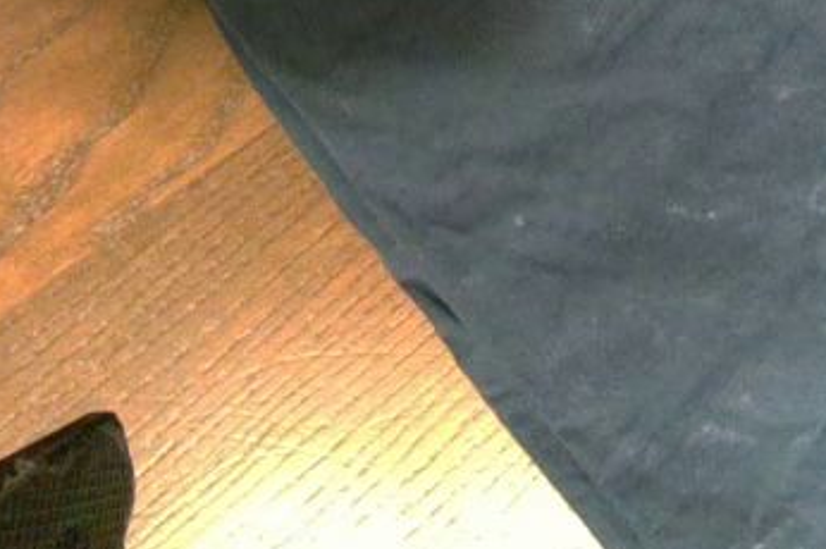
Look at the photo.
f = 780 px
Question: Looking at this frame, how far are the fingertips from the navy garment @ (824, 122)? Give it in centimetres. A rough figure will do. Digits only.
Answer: 16

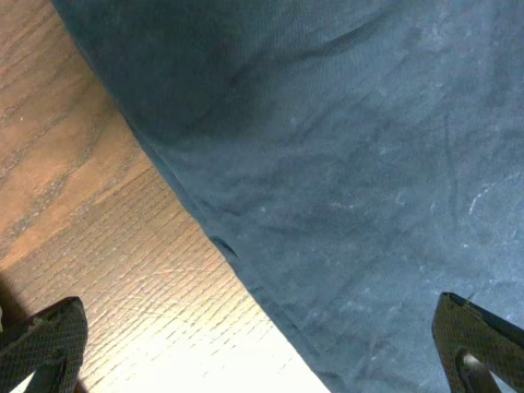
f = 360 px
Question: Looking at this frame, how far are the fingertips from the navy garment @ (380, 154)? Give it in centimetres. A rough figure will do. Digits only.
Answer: 15

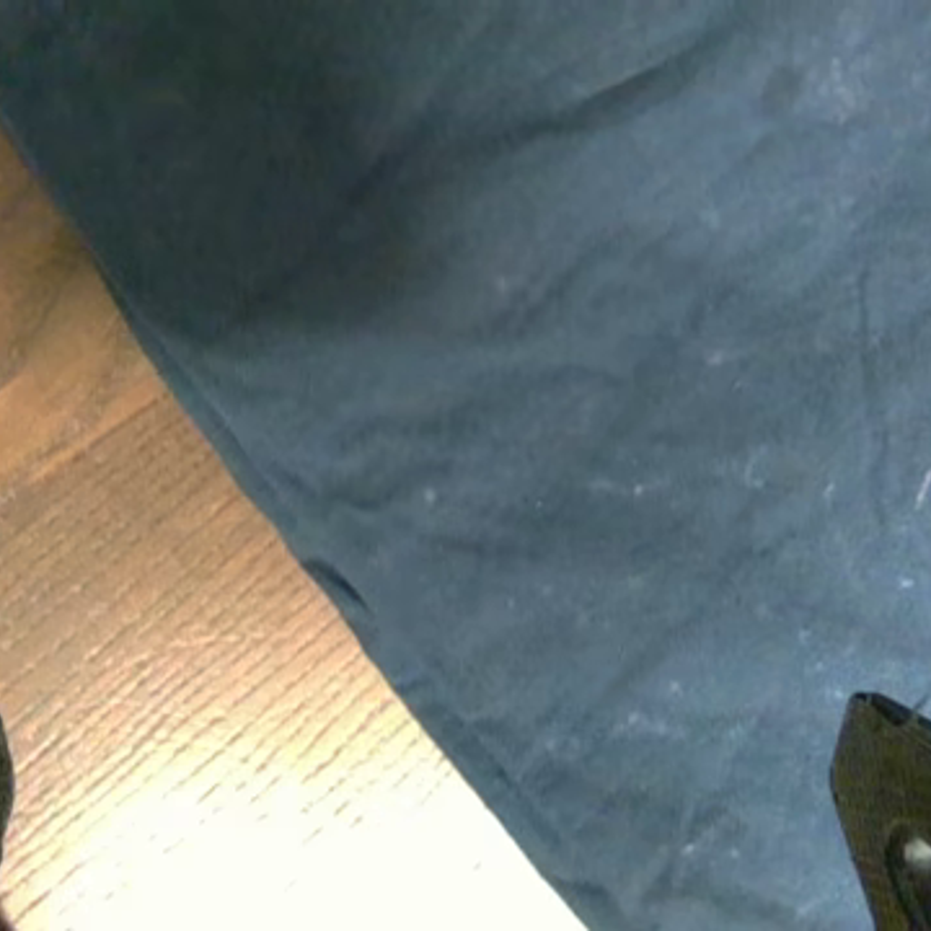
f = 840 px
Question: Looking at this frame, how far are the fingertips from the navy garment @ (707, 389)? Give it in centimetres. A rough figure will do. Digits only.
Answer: 15

